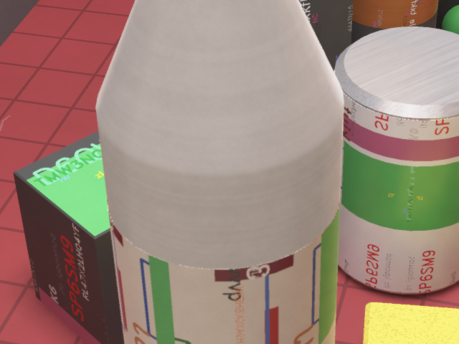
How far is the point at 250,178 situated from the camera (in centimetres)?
31.4

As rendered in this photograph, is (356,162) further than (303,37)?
Yes

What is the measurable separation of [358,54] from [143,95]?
0.687ft

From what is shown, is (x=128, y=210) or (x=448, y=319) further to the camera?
(x=448, y=319)

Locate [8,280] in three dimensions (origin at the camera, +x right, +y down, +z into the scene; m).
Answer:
(-0.110, 0.054, 0.554)

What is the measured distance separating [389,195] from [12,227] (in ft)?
0.677

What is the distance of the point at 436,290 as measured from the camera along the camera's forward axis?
0.533m

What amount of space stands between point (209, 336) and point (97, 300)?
0.142m

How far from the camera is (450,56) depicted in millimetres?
501

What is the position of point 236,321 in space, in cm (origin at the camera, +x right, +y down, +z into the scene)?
(0.2, 4.7, 34.7)

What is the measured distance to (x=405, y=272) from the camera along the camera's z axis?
1.718 ft

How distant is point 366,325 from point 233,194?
187mm

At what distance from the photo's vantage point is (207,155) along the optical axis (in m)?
0.311

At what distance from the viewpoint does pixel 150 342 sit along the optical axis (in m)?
0.367

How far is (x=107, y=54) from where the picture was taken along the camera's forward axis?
723 millimetres

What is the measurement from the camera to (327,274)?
0.362 metres

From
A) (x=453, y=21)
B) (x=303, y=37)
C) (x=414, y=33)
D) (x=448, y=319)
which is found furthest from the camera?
(x=453, y=21)

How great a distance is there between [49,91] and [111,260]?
243 mm

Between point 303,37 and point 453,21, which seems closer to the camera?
point 303,37

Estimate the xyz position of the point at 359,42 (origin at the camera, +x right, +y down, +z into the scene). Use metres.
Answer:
(0.060, -0.060, 0.513)

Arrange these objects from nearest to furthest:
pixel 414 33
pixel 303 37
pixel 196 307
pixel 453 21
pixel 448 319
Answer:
pixel 303 37
pixel 196 307
pixel 448 319
pixel 414 33
pixel 453 21

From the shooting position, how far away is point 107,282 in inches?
18.74

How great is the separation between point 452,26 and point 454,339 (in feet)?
0.915
